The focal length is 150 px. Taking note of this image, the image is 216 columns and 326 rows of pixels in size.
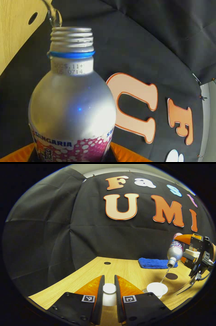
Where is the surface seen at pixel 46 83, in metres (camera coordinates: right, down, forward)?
(-0.038, 0.002, 0.086)

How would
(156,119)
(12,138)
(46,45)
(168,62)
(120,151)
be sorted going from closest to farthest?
(120,151), (12,138), (46,45), (156,119), (168,62)

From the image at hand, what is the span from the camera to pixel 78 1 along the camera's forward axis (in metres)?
0.600

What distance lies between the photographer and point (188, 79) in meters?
1.006

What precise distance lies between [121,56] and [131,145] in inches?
16.51

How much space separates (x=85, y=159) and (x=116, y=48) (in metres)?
0.613

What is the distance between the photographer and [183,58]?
984 mm

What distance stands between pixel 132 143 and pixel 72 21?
60.4cm

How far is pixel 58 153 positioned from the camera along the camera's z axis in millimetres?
85

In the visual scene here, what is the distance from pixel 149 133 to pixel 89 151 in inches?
21.99

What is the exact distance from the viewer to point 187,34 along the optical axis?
82.8 centimetres

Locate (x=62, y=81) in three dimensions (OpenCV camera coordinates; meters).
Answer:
(-0.027, 0.000, 0.085)

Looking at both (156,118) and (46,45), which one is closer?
(46,45)

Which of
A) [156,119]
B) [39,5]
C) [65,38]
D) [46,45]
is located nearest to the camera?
[65,38]

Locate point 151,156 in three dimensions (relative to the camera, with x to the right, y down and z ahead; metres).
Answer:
(0.206, 0.354, 0.547)

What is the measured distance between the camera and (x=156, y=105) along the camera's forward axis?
67.8 cm

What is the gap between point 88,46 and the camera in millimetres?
87

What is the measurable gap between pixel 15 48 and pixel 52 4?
29.5 cm

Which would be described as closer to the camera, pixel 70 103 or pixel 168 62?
pixel 70 103

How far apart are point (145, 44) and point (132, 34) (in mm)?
99

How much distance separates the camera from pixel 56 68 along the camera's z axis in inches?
3.37

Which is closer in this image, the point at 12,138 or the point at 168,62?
the point at 12,138

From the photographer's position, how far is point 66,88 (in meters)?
0.084
